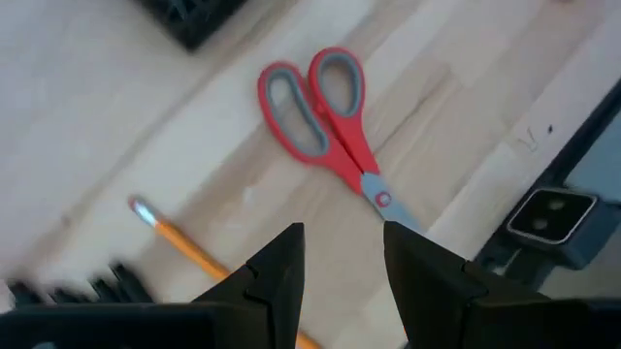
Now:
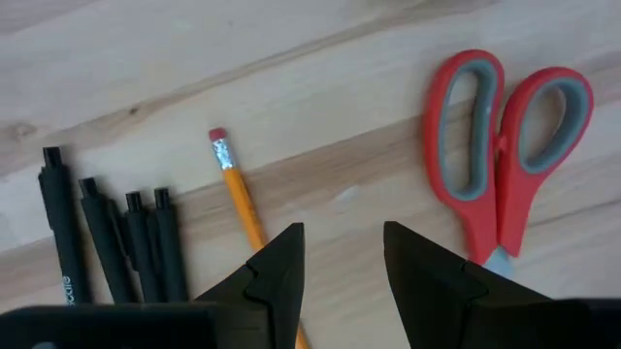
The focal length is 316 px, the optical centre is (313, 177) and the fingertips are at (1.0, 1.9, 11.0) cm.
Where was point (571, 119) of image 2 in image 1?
[352, 74]
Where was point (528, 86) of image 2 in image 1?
[312, 68]
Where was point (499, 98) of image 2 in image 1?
[302, 83]
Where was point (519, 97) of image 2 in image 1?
[311, 77]
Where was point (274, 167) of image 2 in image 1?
[186, 204]
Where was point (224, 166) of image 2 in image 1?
[152, 223]
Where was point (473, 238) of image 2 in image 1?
[344, 177]
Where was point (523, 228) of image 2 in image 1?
[372, 155]
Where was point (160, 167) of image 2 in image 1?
[107, 250]
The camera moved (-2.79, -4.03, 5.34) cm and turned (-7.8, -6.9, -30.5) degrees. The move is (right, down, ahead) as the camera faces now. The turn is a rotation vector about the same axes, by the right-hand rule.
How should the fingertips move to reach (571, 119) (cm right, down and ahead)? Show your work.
Match in image 1: (352, 74)
Lens distortion: small
Corrected for the turn = (352, 74) rotated by (7.8, 6.9, 30.5) degrees = (456, 70)
Disparity in x = 456 − 571 = -115 px
Pixels from centre = 456 − 313 = 143 px
Depth = (focal length × move right − pixels from centre × move ahead) ÷ disparity = (316 × (-2.79) − 143 × 5.34) ÷ (-115) = (-881.64 − 763.62) ÷ (-115) = -1645.26 ÷ (-115) = 14.3 cm
Right of the camera ≈ 11.9 cm
Down from the camera ≈ -2.7 cm
From the fingertips = (right, down, depth) − fingertips = (11.9, -2.7, 14.3) − (1.0, 1.9, 11.0) = (10.9, -4.6, 3.3) cm
Between the fingers? no
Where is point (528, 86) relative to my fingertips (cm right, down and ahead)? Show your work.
Match in image 1: (312, 68)
Lens distortion: small
Corrected for the turn = (312, 68) rotated by (7.8, 6.9, 30.5) degrees = (421, 43)
Disparity in x = 421 − 528 = -107 px
Pixels from centre = 421 − 313 = 108 px
Depth = (focal length × move right − pixels from centre × move ahead) ÷ disparity = (316 × (-2.79) − 108 × 5.34) ÷ (-107) = (-881.64 − 576.72) ÷ (-107) = -1458.36 ÷ (-107) = 13.6 cm
Right of the camera ≈ 9.4 cm
Down from the camera ≈ -4.0 cm
From the fingertips = (right, down, depth) − fingertips = (9.4, -4.0, 13.6) − (1.0, 1.9, 11.0) = (8.4, -5.9, 2.6) cm
Between the fingers? no
